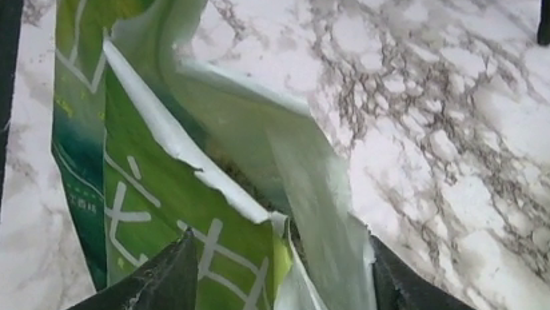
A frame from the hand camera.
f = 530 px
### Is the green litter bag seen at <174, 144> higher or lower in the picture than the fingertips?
higher

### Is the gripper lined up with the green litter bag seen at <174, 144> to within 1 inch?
no

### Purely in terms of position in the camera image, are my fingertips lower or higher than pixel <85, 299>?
higher

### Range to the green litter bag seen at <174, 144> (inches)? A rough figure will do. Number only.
5

